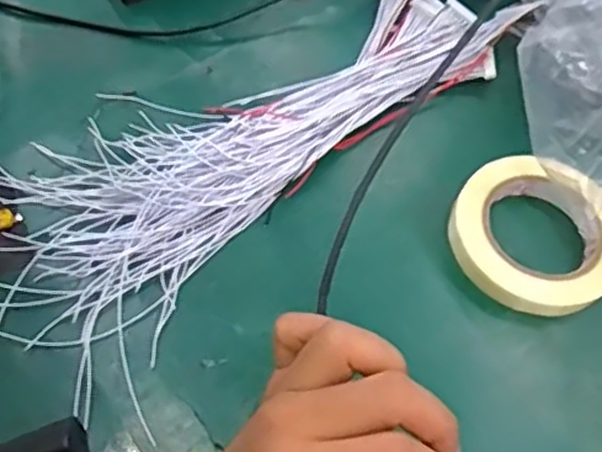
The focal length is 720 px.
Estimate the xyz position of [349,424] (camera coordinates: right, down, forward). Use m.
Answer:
(0.018, 0.077, 0.286)

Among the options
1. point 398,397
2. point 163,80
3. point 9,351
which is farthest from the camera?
point 163,80

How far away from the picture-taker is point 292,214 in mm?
531

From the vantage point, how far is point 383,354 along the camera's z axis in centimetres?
29.8

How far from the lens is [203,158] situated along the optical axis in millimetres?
531

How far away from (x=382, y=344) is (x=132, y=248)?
245 mm

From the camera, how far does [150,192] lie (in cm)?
51.3

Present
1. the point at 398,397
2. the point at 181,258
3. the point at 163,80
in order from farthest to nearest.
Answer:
1. the point at 163,80
2. the point at 181,258
3. the point at 398,397

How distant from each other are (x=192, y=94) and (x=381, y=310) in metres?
0.233

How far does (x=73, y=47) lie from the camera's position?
1.878ft

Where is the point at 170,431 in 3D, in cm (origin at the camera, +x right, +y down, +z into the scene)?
(-8.3, 13.1, 45.2)

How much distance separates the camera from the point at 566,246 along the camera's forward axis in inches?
22.31

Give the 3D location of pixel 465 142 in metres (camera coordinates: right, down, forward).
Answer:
(0.127, -0.065, 0.586)

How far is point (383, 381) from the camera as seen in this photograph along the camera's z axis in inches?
11.40

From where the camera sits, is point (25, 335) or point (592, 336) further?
point (592, 336)

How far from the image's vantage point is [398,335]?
0.491 meters

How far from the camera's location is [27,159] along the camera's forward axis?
0.525m

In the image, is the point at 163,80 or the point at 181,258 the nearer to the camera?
the point at 181,258

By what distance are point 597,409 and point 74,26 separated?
1.611ft

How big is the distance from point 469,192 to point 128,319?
0.262 metres

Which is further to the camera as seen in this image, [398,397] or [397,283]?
[397,283]

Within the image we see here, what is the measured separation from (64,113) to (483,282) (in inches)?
13.14

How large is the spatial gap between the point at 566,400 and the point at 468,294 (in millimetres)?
92
